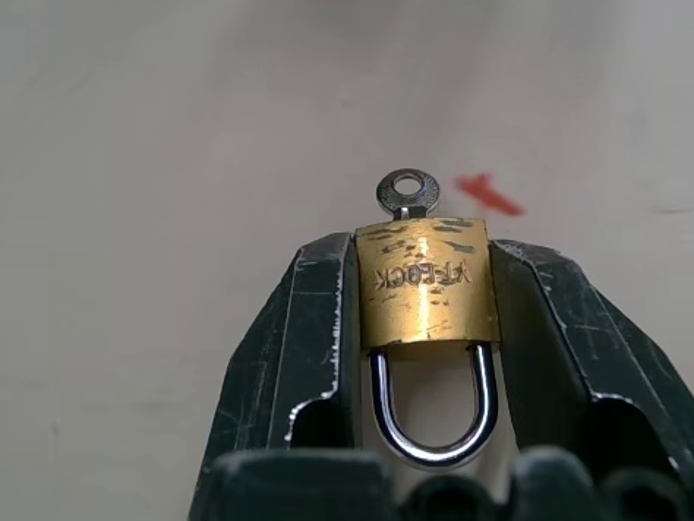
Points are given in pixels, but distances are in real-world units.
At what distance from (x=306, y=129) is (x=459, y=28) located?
0.050 metres

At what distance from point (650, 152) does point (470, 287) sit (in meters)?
0.062

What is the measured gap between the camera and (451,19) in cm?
14.5

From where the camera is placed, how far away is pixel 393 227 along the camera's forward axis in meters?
0.100

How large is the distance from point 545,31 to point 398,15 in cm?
3.8

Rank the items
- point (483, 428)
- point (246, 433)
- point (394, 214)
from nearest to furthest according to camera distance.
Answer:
point (246, 433), point (483, 428), point (394, 214)

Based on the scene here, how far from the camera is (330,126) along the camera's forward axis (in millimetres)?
132

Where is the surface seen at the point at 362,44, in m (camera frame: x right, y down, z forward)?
(0.004, -0.054, 0.143)

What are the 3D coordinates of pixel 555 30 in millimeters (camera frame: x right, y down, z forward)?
(53, -59, 142)

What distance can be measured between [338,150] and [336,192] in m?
0.012

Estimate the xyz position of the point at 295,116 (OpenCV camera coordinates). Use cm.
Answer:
(-1.2, -3.3, 13.3)

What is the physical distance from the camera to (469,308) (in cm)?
9.2

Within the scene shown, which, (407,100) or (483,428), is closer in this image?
(483,428)

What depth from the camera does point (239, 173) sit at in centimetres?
12.6

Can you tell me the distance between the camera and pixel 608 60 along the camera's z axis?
13.6cm

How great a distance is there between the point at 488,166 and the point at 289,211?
0.044 m

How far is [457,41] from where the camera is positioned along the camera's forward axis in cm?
14.2

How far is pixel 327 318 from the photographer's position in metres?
0.073

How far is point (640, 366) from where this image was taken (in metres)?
0.064

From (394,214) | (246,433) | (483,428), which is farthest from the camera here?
(394,214)

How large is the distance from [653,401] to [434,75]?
0.321 feet

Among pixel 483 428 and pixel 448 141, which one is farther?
pixel 448 141

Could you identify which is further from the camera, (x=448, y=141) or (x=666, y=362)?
(x=448, y=141)
